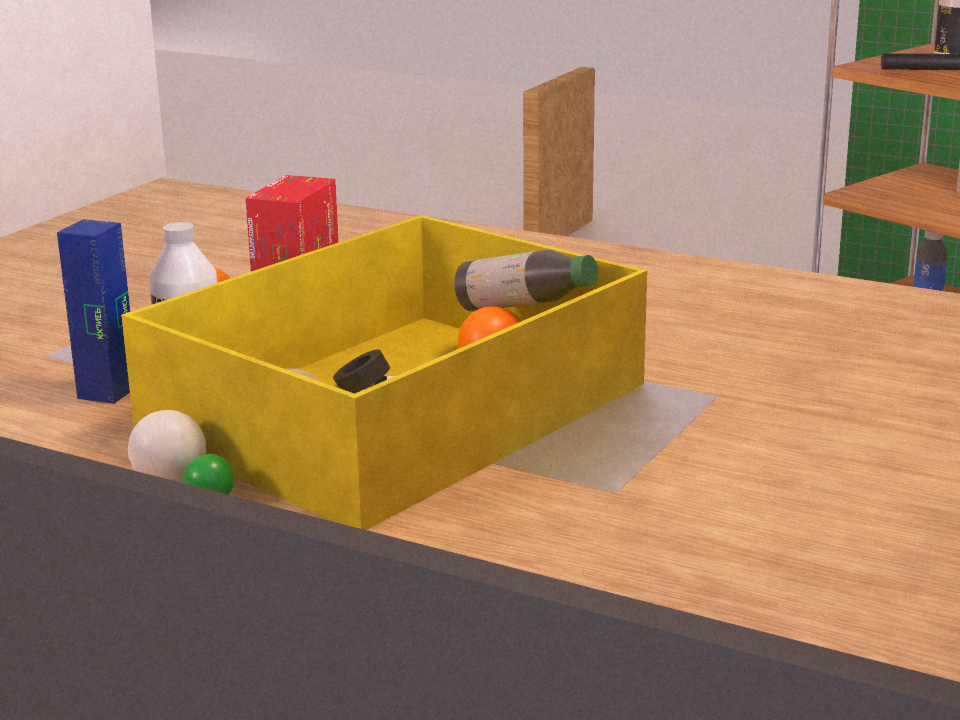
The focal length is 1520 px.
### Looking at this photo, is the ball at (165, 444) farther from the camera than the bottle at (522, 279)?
no

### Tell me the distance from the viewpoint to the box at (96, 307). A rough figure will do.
approximately 5 ft

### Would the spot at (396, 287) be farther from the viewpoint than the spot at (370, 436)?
yes

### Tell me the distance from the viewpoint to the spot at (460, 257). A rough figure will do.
approximately 5 ft

